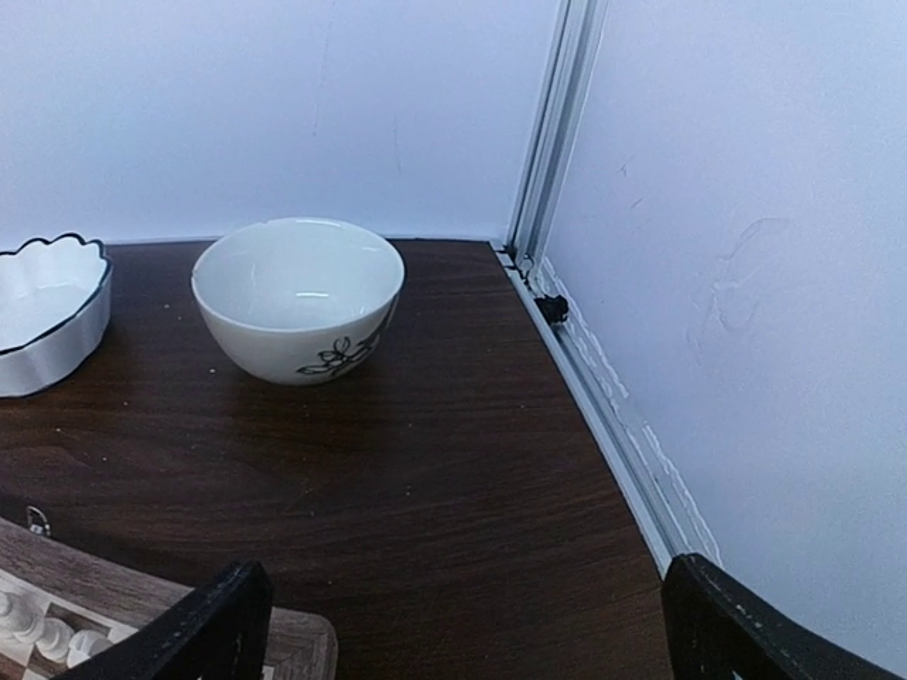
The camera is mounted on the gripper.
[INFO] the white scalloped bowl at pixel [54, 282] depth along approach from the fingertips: 20.3 centimetres
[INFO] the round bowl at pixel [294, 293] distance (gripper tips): 24.2 centimetres
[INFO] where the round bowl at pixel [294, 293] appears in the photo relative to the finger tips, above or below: above
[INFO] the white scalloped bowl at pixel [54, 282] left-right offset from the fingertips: 31.0 centimetres to the left
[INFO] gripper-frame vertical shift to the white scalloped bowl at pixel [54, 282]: 1.5 centimetres up
